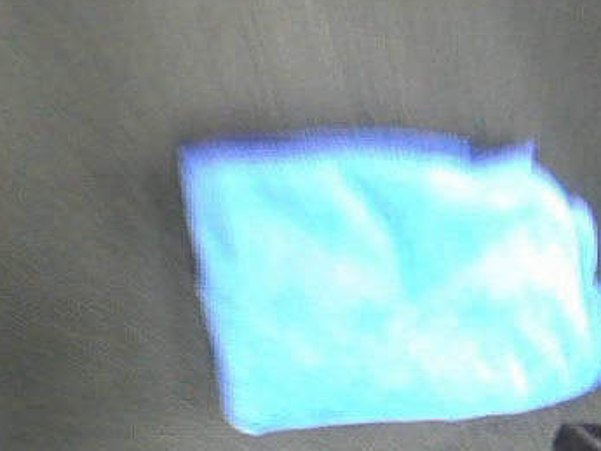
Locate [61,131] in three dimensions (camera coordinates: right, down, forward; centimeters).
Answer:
(-10.6, -4.2, 38.0)

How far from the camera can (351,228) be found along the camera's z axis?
36.7cm

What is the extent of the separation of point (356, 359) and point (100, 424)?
0.379ft

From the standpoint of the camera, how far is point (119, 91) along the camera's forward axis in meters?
0.389

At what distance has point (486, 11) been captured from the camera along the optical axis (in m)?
0.448

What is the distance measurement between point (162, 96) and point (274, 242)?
90mm

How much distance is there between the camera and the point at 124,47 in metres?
0.391

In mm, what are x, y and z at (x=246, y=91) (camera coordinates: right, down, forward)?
(-25, -63, 406)

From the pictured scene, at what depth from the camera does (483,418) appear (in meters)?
0.423

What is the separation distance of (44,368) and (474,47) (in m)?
0.261

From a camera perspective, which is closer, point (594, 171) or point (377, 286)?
point (377, 286)

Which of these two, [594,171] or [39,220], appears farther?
[594,171]

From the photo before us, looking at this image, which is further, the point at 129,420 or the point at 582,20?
the point at 582,20

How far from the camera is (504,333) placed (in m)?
0.389

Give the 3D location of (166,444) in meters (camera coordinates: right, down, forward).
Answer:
(-0.060, 0.098, 0.378)

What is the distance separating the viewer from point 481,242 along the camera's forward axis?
382mm

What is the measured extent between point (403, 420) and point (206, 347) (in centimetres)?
10.2

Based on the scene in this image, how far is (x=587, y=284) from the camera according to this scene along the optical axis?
41.6 centimetres

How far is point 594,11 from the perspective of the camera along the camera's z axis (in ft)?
1.530

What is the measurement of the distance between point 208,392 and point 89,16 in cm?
17.8

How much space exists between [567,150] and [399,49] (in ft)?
0.338
